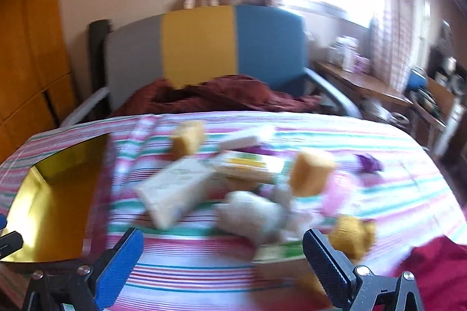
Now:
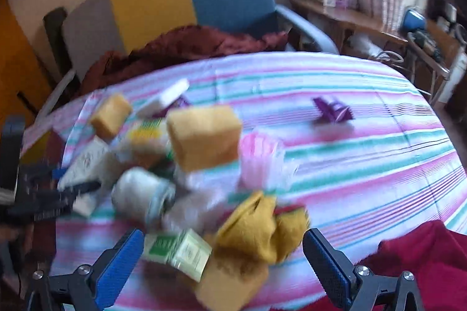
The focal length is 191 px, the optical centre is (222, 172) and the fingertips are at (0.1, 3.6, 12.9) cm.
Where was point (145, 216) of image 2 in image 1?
[262, 230]
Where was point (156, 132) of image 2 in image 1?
[260, 162]
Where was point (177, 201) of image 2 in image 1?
[289, 219]
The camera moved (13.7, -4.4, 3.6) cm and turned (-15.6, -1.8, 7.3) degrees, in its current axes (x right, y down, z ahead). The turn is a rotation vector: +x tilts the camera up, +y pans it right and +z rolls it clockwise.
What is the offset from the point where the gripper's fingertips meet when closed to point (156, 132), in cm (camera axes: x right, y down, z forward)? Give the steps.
Match in image 1: (260, 162)
Lens distortion: small
Corrected for the turn = (260, 162) rotated by (15.6, 1.8, -7.3) degrees = (264, 102)
Shift in x = 264 - 156 = 108 px
Pixels from centre = 264 - 222 = 42 px
Depth = (focal length * move right - pixels from centre * move ahead) / shift = (191 * 13.7 - 42 * 3.6) / 108 = (2616.7 - 151.2) / 108 = 2465.5 / 108 = 22.8 cm
Right of the camera ≈ -8.5 cm
Down from the camera ≈ -5.2 cm
Offset = (right, down, depth) - fingertips = (-8.5, -5.2, 22.8) - (0.1, 3.6, 12.9) = (-8.6, -8.8, 9.9) cm
Between the fingers? no
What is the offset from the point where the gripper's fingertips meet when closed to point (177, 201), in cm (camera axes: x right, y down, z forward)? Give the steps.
Match in image 1: (289, 219)
Lens distortion: small
Corrected for the turn = (289, 219) rotated by (15.6, 1.8, -7.3) degrees = (296, 157)
Shift in x = 296 - 177 = 119 px
Pixels from centre = 296 - 222 = 74 px
Depth = (focal length * move right - pixels from centre * move ahead) / shift = (191 * 13.7 - 74 * 3.6) / 119 = (2616.7 - 266.4) / 119 = 2350.3 / 119 = 19.8 cm
Right of the camera ≈ -4.8 cm
Down from the camera ≈ 3.1 cm
Offset = (right, down, depth) - fingertips = (-4.8, 3.1, 19.8) - (0.1, 3.6, 12.9) = (-4.9, -0.5, 6.9) cm
Between the fingers? no
